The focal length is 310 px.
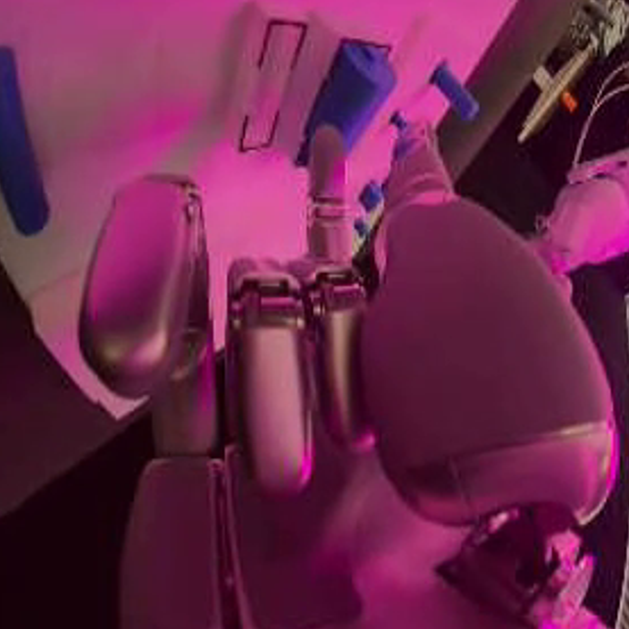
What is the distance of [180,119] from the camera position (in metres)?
0.11

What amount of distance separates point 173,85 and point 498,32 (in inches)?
12.44

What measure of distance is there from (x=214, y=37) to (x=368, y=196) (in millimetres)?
212

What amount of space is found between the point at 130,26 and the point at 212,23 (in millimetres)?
31

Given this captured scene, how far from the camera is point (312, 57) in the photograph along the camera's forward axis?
4.35 inches

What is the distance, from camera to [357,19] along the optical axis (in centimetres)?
12.1

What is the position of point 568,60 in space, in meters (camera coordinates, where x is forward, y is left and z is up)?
(0.881, -1.209, 0.942)

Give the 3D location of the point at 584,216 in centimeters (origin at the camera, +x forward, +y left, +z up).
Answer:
(25.7, -31.8, 7.8)

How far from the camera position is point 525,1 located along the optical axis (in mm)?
193

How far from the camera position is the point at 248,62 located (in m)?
0.10

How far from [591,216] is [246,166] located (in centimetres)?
37.6

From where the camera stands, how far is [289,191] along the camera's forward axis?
0.21 m

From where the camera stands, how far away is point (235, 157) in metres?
0.15

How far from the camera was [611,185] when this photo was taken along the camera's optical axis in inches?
9.25

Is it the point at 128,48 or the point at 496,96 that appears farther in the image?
the point at 496,96

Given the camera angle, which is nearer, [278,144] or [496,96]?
[278,144]

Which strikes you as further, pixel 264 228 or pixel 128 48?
pixel 264 228

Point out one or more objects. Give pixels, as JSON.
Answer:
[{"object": "long blue bar", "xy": [10, 137]}]
